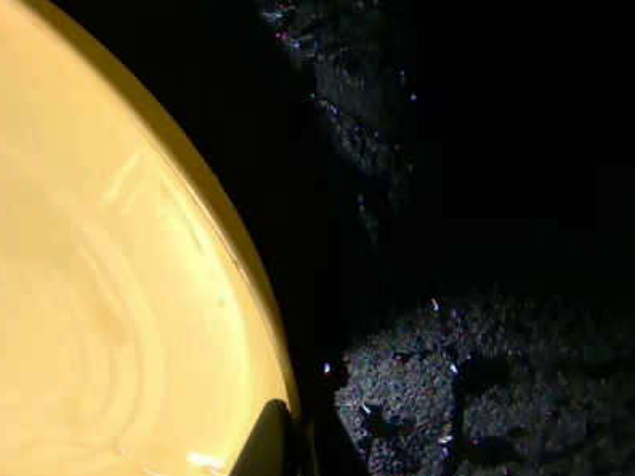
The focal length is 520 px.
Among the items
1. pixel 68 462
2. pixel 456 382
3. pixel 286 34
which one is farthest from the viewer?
pixel 68 462

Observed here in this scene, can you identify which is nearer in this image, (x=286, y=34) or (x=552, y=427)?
(x=286, y=34)

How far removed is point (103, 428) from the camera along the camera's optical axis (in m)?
0.121

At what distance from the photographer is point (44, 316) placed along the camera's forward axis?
0.110 meters

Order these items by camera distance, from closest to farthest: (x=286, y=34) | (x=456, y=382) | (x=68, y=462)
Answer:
(x=286, y=34) < (x=456, y=382) < (x=68, y=462)

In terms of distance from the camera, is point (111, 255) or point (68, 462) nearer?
point (111, 255)

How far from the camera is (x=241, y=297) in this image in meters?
0.095

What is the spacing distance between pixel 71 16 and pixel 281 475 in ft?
0.255

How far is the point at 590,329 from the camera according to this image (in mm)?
92

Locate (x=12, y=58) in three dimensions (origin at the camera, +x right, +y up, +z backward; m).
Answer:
(-0.052, 0.031, -0.085)

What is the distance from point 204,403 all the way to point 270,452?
43mm

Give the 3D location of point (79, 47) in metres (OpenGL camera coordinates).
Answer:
(-0.039, 0.031, -0.083)

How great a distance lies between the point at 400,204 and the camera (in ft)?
0.291

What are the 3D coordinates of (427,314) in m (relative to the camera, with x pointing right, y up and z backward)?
(0.020, -0.014, -0.097)

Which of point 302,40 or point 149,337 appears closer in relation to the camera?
point 302,40

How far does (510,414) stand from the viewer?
10.4cm

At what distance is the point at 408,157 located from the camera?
0.279ft

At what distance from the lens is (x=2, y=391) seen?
4.88 inches

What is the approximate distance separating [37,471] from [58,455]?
0.040ft

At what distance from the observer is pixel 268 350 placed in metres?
0.098

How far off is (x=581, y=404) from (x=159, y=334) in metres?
0.082

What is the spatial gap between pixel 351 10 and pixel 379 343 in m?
0.060

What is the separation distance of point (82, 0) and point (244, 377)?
73mm
